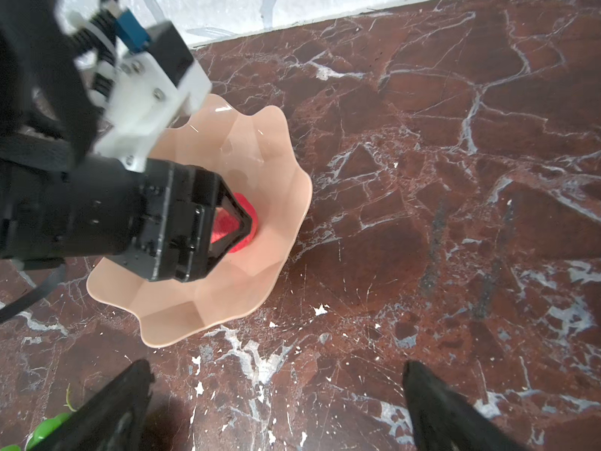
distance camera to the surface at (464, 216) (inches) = 10
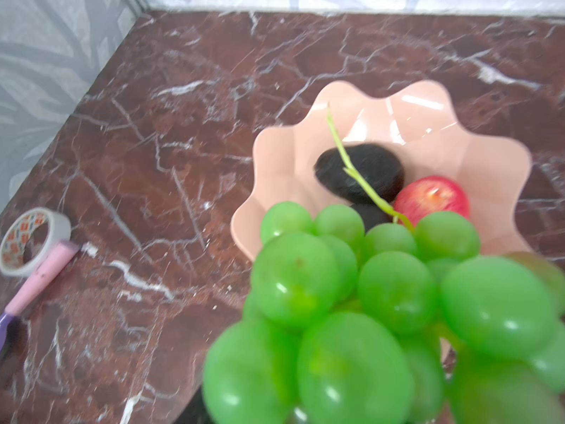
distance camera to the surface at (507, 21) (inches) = 12
